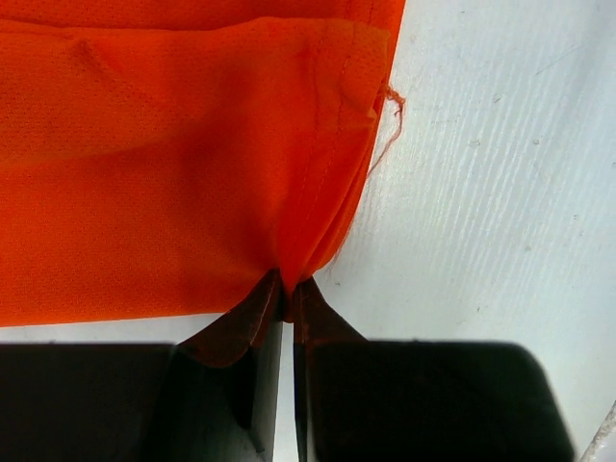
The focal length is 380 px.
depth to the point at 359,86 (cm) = 12.4
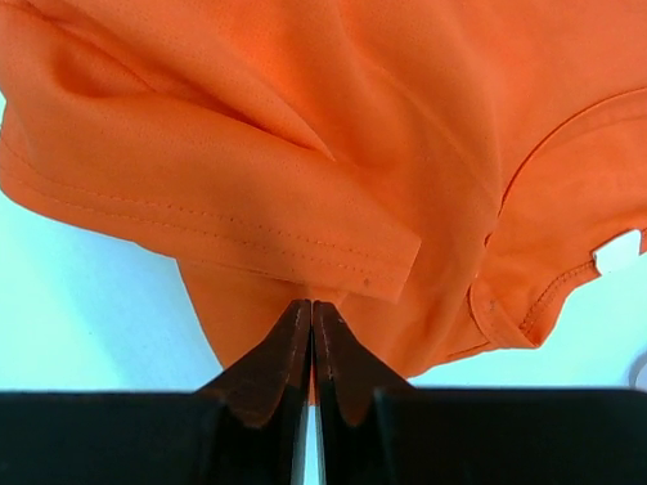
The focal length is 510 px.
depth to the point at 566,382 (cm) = 28.3
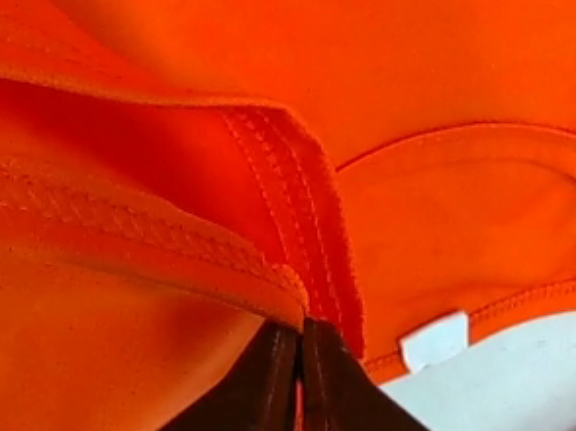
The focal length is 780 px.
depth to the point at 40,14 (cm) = 15.6
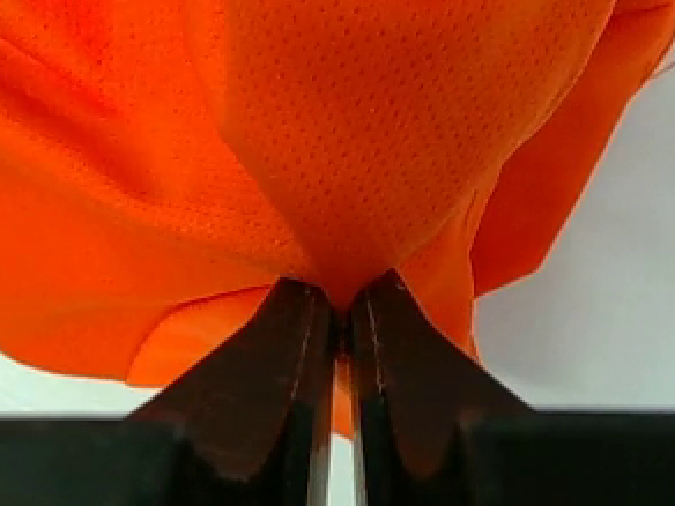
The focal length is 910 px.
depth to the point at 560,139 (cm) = 22.6
